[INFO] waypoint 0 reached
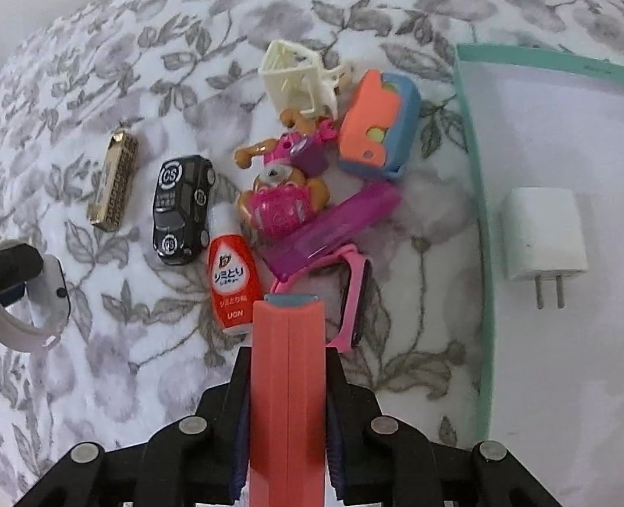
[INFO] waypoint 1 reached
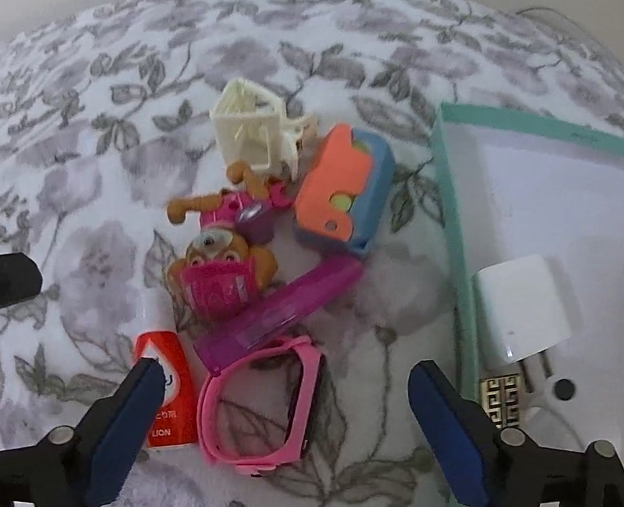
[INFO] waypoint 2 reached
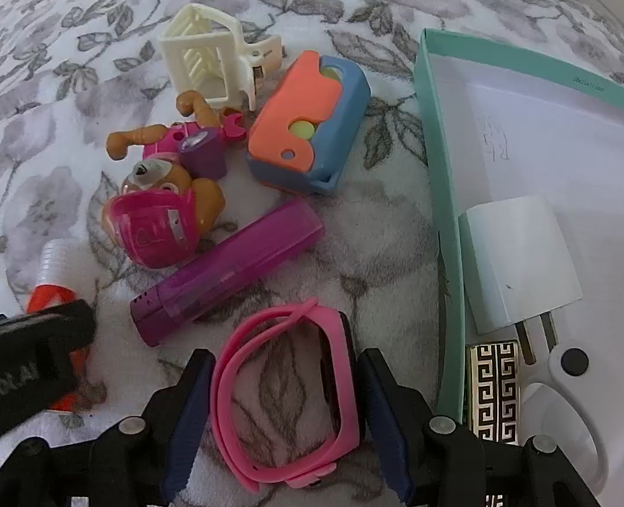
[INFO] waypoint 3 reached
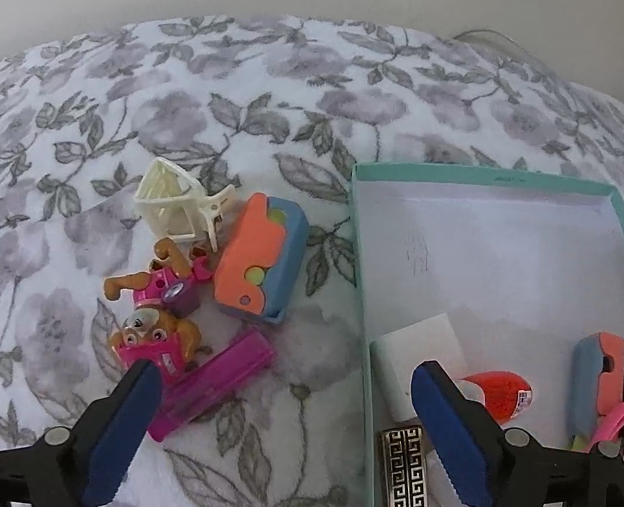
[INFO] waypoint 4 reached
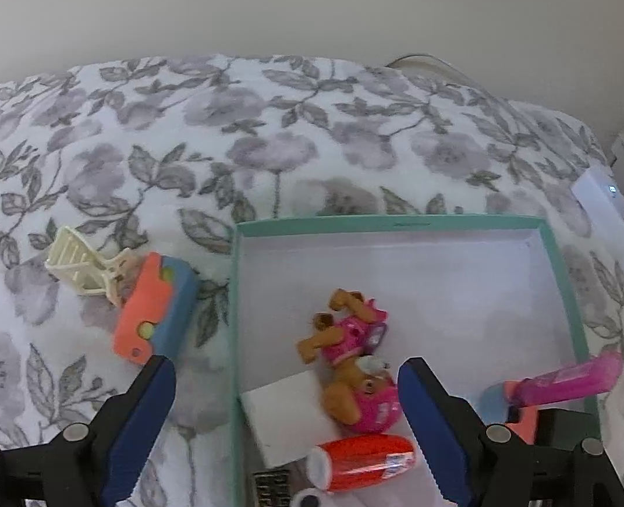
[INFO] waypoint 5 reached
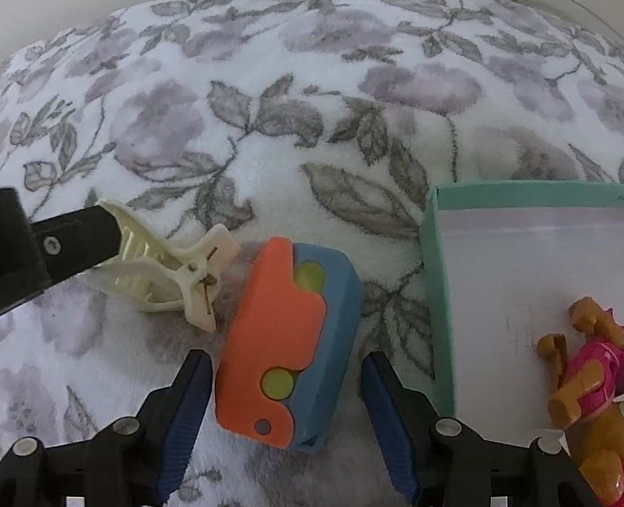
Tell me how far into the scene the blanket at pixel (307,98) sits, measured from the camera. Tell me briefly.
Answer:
It's roughly 0.176 m from the lens.
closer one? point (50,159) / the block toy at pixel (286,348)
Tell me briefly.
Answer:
The block toy at pixel (286,348), I think.
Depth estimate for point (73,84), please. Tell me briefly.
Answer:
0.233 m from the camera.
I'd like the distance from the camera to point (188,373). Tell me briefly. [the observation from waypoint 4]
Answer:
Looks like 0.199 m.
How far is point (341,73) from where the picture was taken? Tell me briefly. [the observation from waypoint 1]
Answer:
Roughly 0.238 m from the viewpoint.
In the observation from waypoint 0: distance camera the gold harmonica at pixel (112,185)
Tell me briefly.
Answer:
0.233 m.
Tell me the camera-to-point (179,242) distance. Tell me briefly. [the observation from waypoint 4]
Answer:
That's 0.241 m.
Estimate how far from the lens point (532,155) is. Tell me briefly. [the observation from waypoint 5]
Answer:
Its depth is about 0.156 m.
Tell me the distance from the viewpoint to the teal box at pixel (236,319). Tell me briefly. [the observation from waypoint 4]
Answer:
I'd estimate 0.196 m.
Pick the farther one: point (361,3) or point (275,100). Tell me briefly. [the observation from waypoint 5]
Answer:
Point (361,3).
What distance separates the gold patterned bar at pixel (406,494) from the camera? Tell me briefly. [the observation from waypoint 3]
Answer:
Depth: 0.138 m.
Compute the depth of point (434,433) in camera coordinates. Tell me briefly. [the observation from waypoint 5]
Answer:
It's about 0.072 m away.
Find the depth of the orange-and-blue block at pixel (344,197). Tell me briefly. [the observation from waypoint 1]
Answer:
Roughly 0.172 m from the viewpoint.
